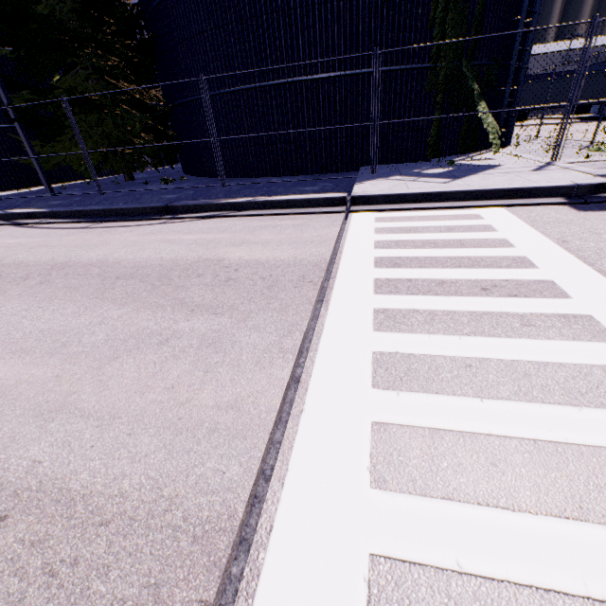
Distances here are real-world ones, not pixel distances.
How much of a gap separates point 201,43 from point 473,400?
13.9 metres

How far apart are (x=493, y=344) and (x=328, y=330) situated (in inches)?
53.8

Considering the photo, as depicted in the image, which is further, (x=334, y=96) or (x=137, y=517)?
(x=334, y=96)

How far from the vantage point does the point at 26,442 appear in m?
2.02

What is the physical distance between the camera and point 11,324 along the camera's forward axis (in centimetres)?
347

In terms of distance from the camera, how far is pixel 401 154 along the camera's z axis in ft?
36.2

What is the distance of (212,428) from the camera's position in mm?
1984

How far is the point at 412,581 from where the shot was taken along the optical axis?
1.24 metres

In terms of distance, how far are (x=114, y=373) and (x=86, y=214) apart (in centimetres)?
783

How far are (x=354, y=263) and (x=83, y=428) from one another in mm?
3311

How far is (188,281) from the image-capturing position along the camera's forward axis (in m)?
4.08

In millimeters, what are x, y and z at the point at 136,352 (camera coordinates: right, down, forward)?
(-1526, 457, 2783)

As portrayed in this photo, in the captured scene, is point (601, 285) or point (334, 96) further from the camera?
point (334, 96)

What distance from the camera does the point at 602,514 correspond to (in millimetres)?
1387

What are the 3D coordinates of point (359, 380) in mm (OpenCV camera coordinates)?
(417, 572, 2244)

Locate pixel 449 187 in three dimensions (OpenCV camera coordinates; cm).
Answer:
(311, -245, 645)

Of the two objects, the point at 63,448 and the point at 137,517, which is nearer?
the point at 137,517

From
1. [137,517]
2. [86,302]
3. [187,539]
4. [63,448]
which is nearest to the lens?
[187,539]

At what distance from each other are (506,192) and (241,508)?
23.3ft

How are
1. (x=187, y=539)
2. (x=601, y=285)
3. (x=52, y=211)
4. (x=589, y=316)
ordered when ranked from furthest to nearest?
(x=52, y=211)
(x=601, y=285)
(x=589, y=316)
(x=187, y=539)

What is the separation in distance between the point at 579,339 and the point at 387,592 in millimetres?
2387

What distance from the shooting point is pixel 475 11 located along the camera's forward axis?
9586 millimetres

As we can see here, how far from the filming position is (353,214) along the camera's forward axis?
6363 mm
